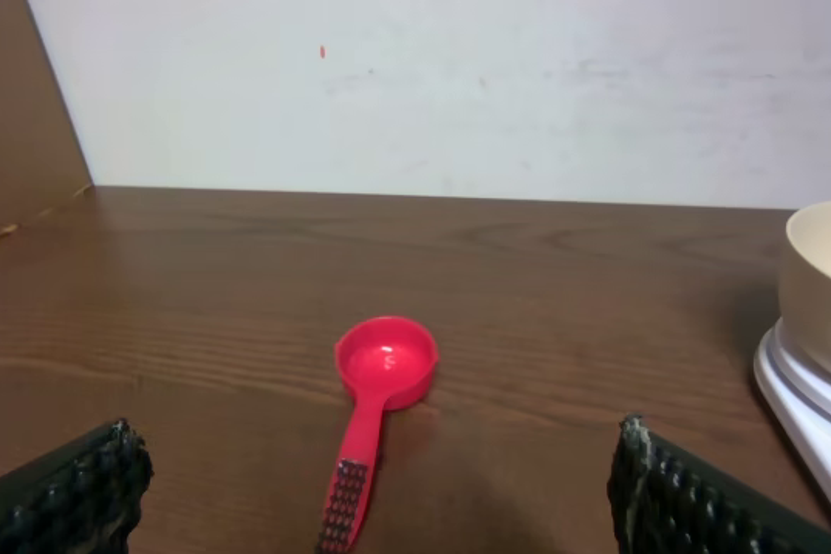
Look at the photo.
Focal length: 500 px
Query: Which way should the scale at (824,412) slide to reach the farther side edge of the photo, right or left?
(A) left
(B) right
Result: A
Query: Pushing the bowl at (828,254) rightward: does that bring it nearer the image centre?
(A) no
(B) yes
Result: A
